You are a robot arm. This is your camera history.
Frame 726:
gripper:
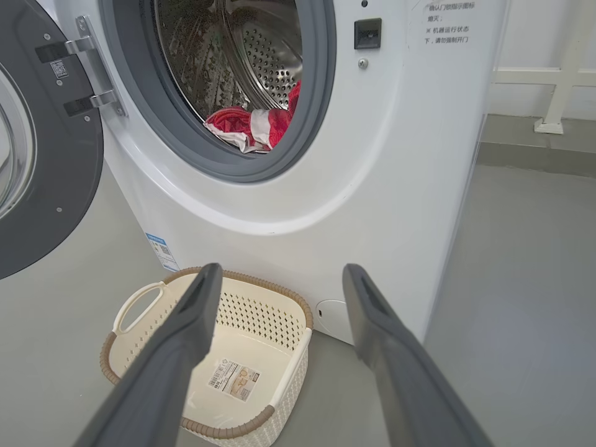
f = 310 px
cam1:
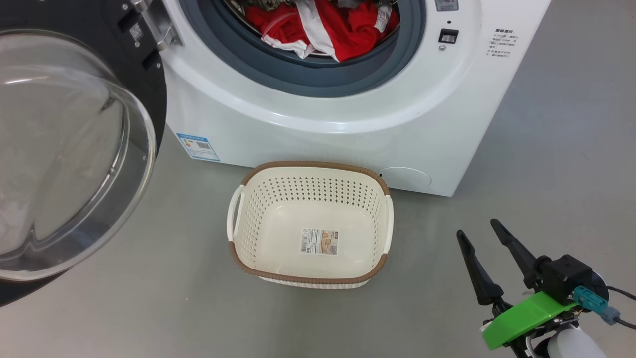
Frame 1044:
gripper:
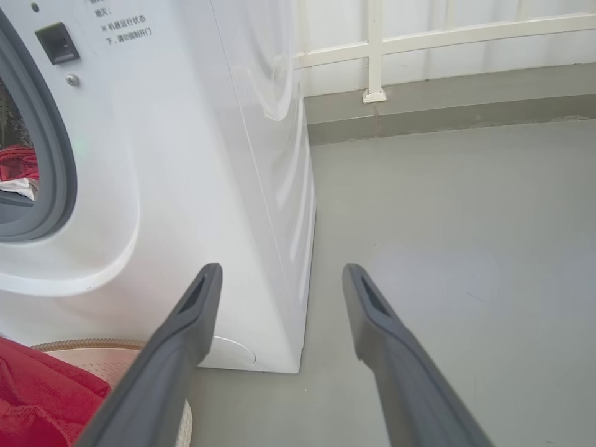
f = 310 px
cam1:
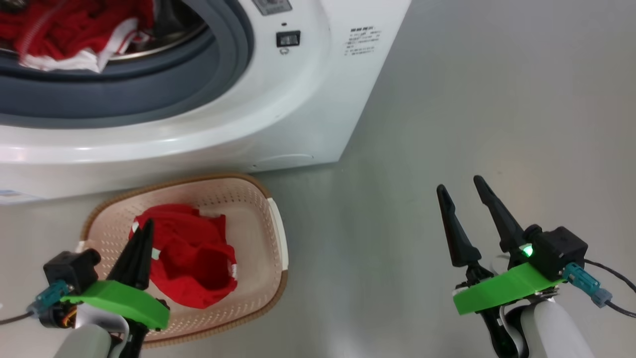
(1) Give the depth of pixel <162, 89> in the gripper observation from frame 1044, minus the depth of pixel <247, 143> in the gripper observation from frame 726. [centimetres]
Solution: -29.0 centimetres
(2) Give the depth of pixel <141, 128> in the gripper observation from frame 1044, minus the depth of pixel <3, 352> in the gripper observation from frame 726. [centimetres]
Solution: -37.6 centimetres
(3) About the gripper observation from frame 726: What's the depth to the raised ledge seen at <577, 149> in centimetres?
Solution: 77.4 centimetres
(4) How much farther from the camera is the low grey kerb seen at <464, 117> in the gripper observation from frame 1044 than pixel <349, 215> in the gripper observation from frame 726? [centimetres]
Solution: 50.0 centimetres
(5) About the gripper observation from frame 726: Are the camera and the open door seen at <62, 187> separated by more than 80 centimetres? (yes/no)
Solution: No
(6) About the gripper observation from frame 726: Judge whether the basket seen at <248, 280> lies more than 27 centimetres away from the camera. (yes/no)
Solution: Yes
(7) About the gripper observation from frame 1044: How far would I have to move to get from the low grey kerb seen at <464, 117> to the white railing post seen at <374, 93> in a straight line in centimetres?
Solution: 24.8 centimetres
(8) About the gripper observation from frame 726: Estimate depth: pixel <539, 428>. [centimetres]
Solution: 39.2 centimetres
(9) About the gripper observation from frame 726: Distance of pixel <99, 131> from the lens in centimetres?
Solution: 43.5 centimetres
